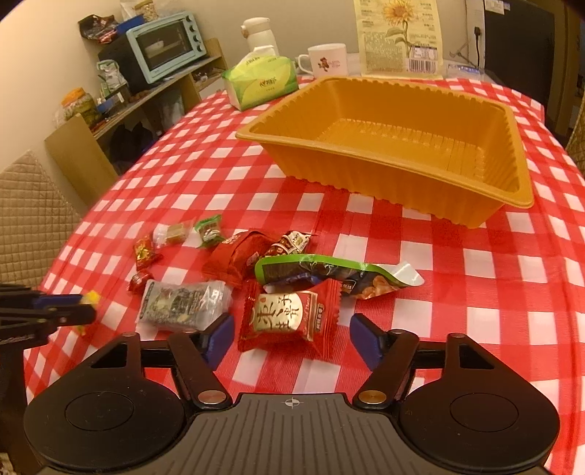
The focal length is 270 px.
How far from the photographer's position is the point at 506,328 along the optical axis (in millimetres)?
147

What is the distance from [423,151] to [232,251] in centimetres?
25.0

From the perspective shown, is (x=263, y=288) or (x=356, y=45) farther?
(x=356, y=45)

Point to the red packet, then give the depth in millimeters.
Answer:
(289, 319), 160 millimeters

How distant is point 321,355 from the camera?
158mm

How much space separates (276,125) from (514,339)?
0.31 meters

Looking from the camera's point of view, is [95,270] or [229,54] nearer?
[95,270]

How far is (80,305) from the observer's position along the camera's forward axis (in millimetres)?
187

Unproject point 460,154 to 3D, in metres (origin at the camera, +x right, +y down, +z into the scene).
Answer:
(0.206, -0.121, 0.273)

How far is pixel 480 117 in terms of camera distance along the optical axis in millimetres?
252

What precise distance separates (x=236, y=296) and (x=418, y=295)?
14.1 cm

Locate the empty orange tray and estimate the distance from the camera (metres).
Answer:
[486,216], 0.183 metres

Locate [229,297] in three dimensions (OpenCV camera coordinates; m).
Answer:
(-0.049, 0.035, 0.209)

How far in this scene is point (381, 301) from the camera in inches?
7.34

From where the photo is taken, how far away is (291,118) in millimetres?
301

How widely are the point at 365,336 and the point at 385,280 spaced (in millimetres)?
71

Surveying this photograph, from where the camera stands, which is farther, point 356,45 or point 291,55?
point 291,55

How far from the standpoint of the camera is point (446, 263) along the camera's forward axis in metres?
0.19

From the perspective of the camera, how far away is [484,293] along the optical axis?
0.552ft
